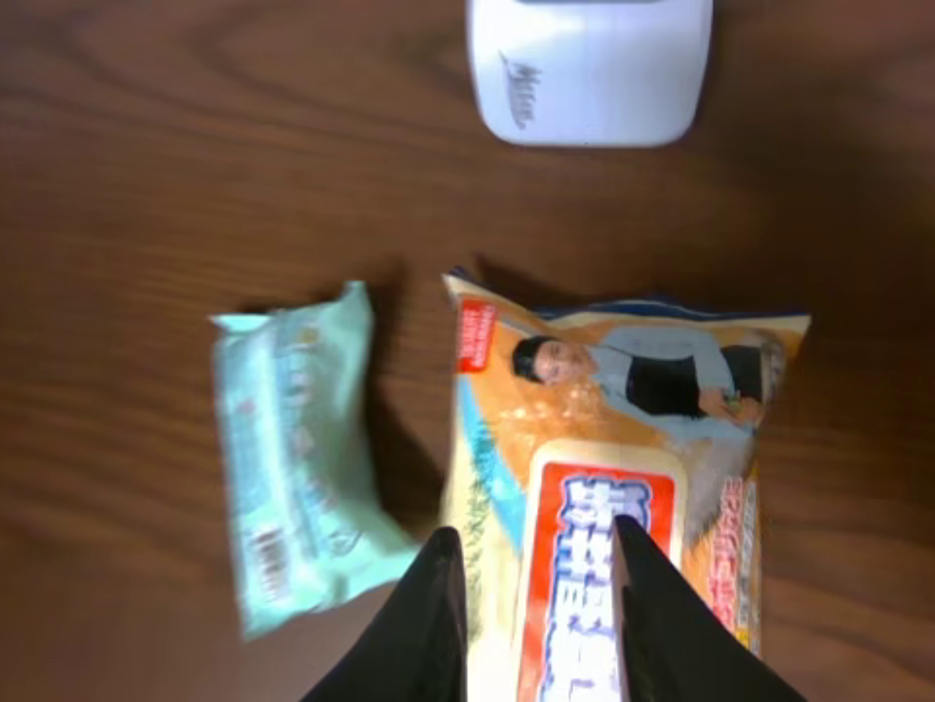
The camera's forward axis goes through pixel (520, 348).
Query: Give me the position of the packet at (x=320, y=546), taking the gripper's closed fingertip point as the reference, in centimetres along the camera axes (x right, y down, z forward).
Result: [-6.6, 3.1, 11.6]
